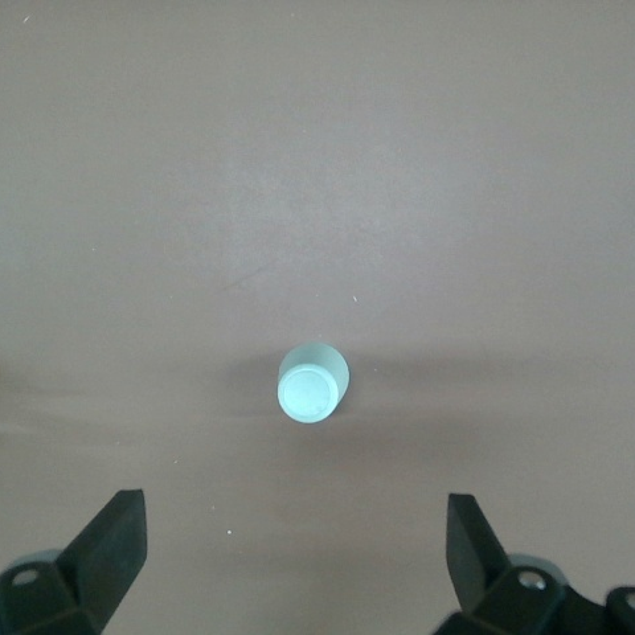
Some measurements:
Let me know the depth of the light blue tapered cup at (312,371). Tell me briefly.
Answer:
Around 47.1 centimetres.
